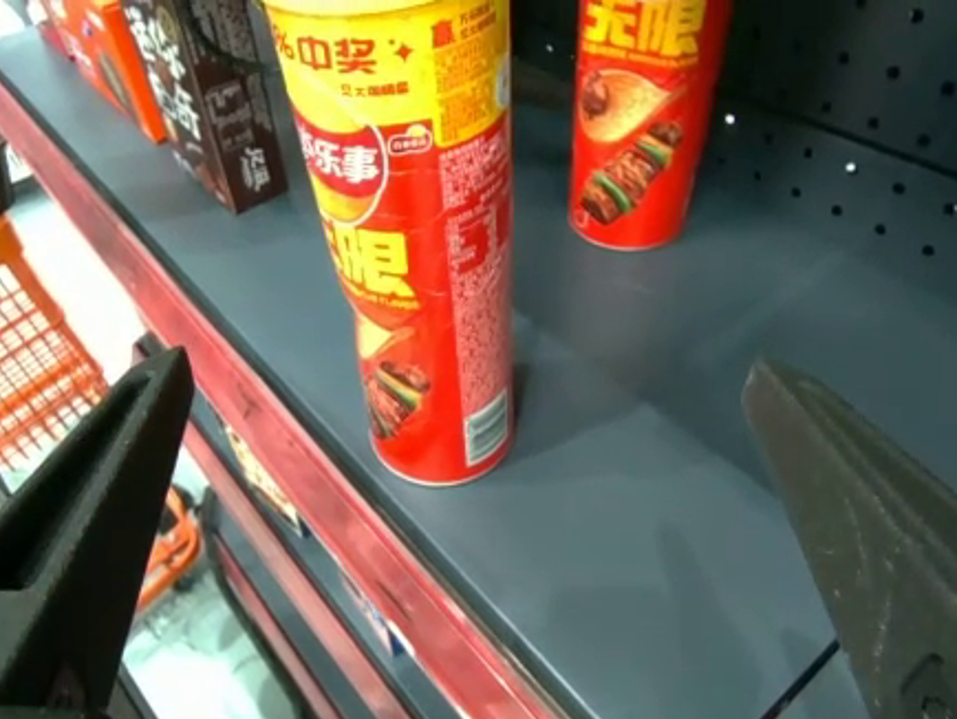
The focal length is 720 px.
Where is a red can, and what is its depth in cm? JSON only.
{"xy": [649, 40], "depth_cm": 34.7}
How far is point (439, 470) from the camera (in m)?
0.319
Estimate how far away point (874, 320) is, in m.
0.360
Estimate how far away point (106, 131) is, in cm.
58.4
